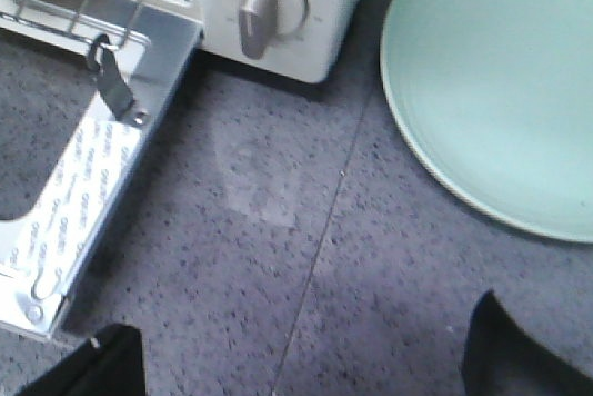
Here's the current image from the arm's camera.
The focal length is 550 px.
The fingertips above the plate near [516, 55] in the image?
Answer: no
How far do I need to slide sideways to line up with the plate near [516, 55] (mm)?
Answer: right: 127
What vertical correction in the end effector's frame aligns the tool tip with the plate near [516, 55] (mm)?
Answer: up: 43
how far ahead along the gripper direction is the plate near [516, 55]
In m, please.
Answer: 0.234
